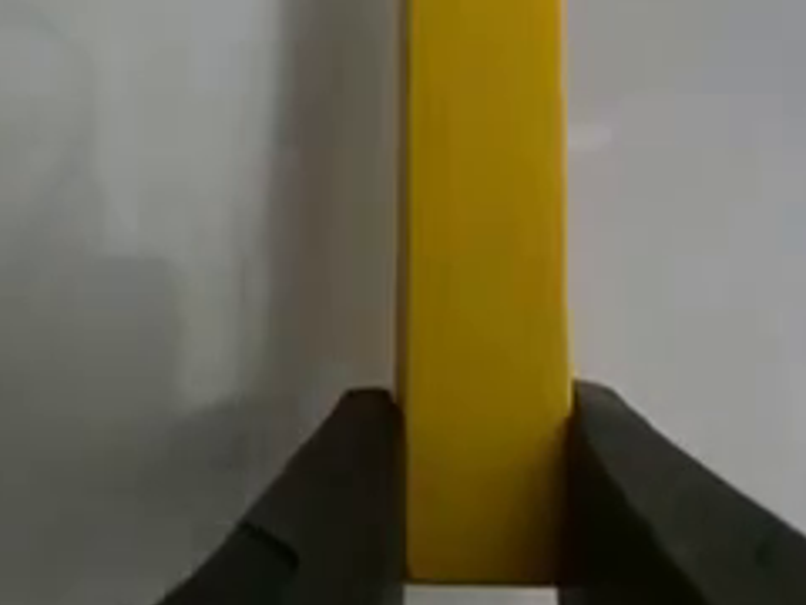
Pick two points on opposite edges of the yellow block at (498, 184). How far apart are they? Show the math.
Physical span ≈ 1.5 cm
Edge pixels: (401, 184), (562, 184)
Span in the image = 562 − 401 = 161 px
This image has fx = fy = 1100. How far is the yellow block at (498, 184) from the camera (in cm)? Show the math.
Distance from the camera = focal length × physical span ÷ span in the image = 1100 × 1.5 ÷ 161 = 10.2 cm
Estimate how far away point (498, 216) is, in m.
0.101
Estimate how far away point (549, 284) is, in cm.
10.0
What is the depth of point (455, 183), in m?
0.102
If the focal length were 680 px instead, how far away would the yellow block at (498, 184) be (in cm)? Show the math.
Distance from the camera = focal length × physical span ÷ span in the image = 680 × 1.5 ÷ 161 = 6.3 cm
